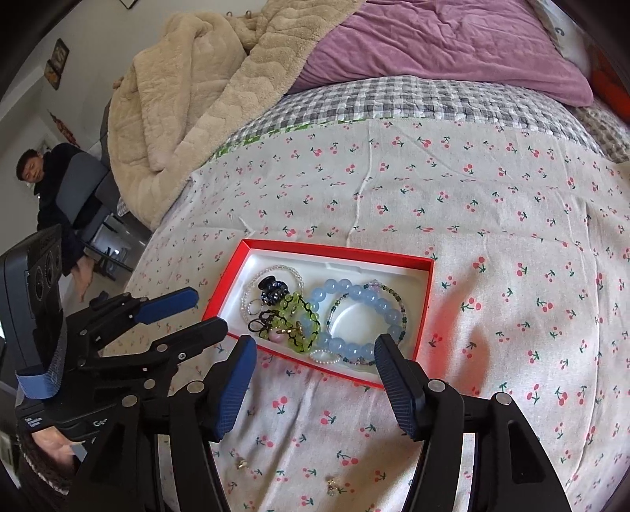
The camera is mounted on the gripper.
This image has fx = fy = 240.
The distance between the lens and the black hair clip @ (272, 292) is 198 mm.
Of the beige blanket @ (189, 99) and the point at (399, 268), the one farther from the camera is the beige blanket @ (189, 99).
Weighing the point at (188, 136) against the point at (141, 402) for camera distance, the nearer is the point at (141, 402).
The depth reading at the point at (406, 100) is 284 mm.
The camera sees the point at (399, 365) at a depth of 87 mm.
